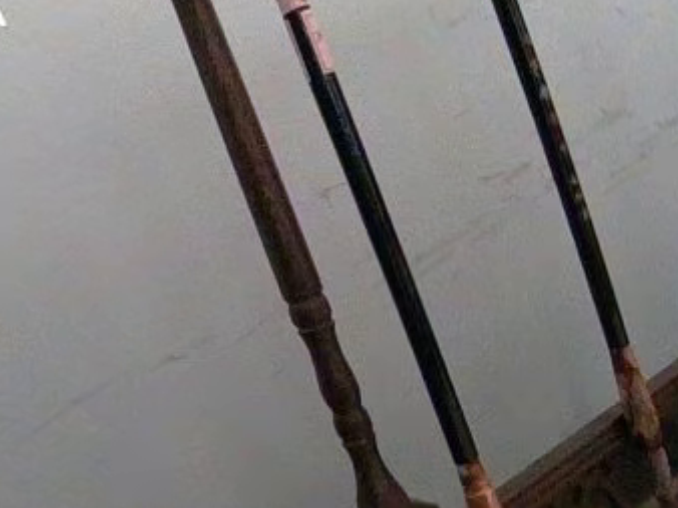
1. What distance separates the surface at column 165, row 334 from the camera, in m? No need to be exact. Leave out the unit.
0.38
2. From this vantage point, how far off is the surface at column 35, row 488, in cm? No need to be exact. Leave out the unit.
35
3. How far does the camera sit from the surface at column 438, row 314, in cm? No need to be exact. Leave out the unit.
45
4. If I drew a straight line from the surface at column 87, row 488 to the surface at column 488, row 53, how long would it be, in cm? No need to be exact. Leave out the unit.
31
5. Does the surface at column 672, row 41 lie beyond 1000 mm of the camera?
Nope
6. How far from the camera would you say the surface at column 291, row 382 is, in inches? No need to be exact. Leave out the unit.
16
